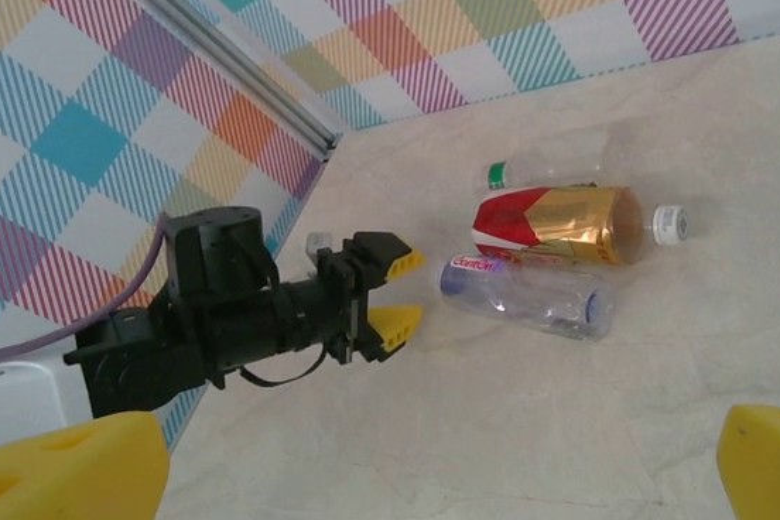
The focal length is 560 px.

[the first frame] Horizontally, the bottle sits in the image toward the right.
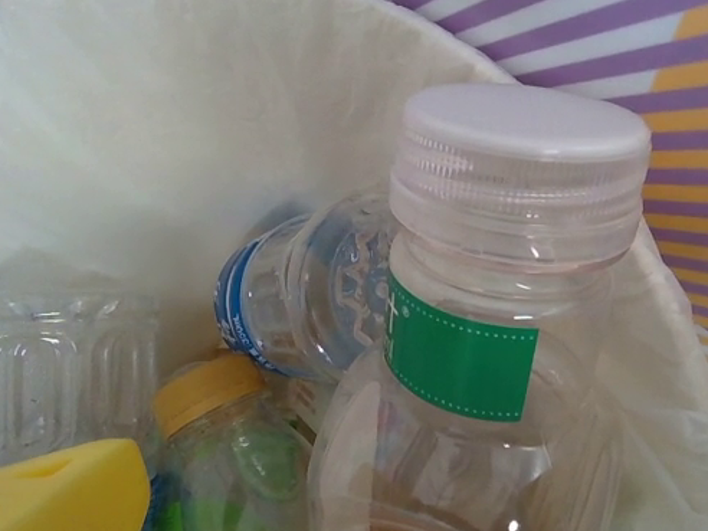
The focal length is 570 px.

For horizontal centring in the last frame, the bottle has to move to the left.
